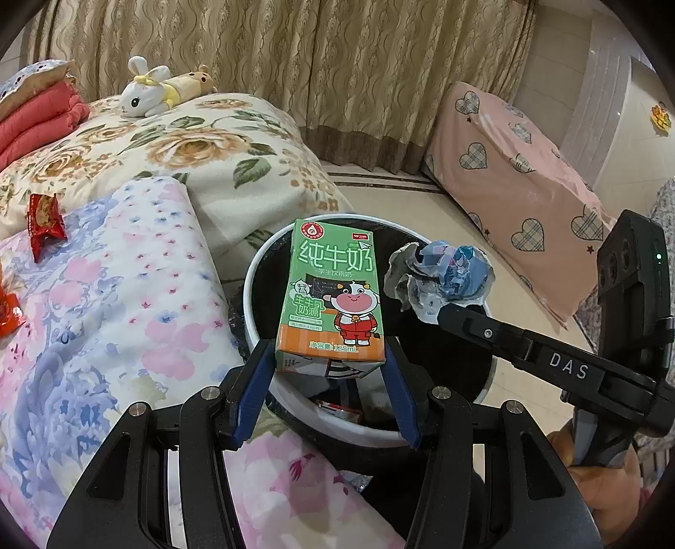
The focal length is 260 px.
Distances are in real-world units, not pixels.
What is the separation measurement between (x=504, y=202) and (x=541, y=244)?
314 millimetres

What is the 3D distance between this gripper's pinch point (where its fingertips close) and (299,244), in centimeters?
5.5

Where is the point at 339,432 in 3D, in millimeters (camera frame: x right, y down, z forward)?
(8, 83, 122)

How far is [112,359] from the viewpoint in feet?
0.451

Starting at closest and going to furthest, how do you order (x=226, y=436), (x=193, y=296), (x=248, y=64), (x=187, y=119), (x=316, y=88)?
1. (x=226, y=436)
2. (x=193, y=296)
3. (x=187, y=119)
4. (x=248, y=64)
5. (x=316, y=88)

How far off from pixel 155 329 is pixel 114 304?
0.053 metres

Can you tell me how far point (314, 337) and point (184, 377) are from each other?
0.346 feet

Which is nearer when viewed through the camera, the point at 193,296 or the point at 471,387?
the point at 471,387

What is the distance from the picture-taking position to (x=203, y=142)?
14.28 inches

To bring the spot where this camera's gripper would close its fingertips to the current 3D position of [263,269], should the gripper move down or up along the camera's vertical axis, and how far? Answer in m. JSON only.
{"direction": "up", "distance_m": 0.041}

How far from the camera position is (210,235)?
0.369 meters

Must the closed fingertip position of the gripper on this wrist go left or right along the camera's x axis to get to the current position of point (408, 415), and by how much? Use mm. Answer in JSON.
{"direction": "right", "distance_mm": 27}

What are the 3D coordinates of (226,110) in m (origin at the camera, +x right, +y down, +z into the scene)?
(-0.238, -0.405, 0.505)

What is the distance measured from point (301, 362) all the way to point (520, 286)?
58.89 inches

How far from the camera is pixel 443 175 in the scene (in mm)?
1543

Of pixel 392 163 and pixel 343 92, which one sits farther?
pixel 392 163

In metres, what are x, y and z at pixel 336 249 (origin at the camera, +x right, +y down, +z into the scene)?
(0.006, -0.015, 0.141)

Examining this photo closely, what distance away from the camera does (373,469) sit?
0.140 meters

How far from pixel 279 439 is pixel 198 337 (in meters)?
0.090

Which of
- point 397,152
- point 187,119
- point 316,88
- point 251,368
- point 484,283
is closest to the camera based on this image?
point 251,368

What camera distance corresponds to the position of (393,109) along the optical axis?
4.528 ft

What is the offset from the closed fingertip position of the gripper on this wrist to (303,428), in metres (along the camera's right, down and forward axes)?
(-0.013, 0.056, 0.008)

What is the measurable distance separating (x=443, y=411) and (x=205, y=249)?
0.258 m

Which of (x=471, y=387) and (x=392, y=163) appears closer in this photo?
(x=471, y=387)

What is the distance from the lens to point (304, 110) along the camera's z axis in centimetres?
127.6

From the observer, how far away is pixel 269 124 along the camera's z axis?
52.1 cm

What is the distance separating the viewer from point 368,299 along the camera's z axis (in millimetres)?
124
